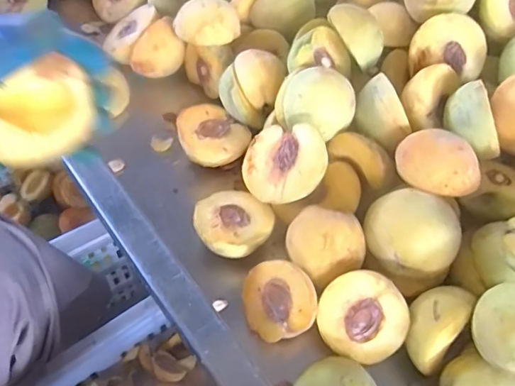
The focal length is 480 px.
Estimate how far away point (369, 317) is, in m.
0.34
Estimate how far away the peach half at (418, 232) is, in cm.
35.6
